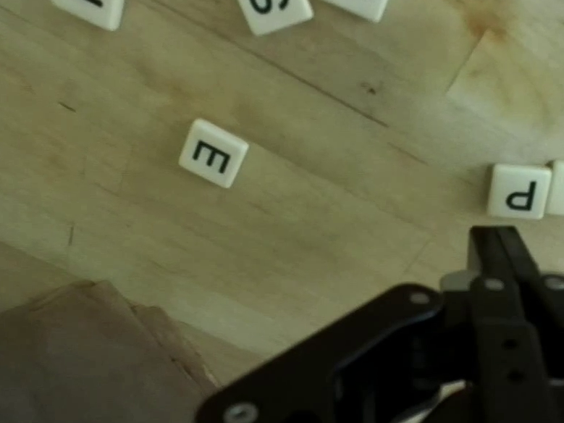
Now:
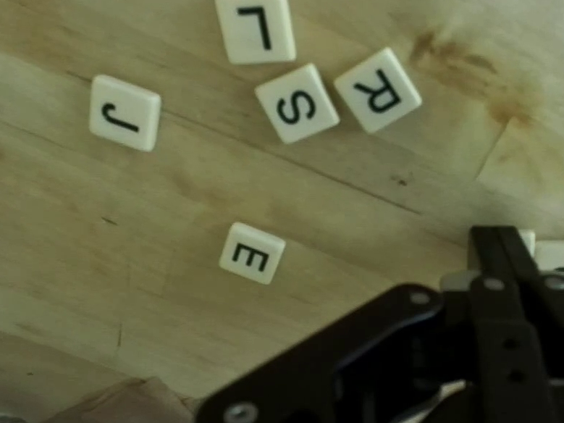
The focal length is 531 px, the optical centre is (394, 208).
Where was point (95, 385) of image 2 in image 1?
[44, 285]
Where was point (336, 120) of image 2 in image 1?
[309, 14]
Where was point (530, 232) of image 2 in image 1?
[493, 157]
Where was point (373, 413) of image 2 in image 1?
on the gripper
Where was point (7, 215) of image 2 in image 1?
out of view
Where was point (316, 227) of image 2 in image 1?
[281, 131]
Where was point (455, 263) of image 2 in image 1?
[418, 182]
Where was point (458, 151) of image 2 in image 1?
[430, 62]
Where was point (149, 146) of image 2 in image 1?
[113, 25]
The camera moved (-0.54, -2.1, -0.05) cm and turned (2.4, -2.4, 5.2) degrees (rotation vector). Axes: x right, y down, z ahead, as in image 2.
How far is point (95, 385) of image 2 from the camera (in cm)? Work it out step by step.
In image 1: (44, 285)
Lens distortion: small
Corrected for the turn = (44, 285) rotated by (-2.4, 2.4, -5.2) degrees = (82, 335)
Parallax in y = 335 - 385 = -50 px
Pixels from centre = 335 - 208 = 127 px
Depth = (focal length * move down - pixels from centre * move ahead) / parallax = (531 * (-2.1) - 127 * (-0.05)) / (-50) = (-1115.1 - (-6.35)) / (-50) = -1108.75 / (-50) = 22.2 cm
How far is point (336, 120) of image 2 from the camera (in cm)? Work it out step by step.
In image 1: (309, 14)
Lens distortion: small
Corrected for the turn = (309, 14) rotated by (-2.4, 2.4, -5.2) degrees = (317, 47)
Parallax in y = 47 - 120 = -73 px
Pixels from centre = 47 - 208 = -161 px
Depth = (focal length * move down - pixels from centre * move ahead) / parallax = (531 * (-2.1) - (-161) * (-0.05)) / (-73) = (-1115.1 - 8.05) / (-73) = -1123.15 / (-73) = 15.4 cm
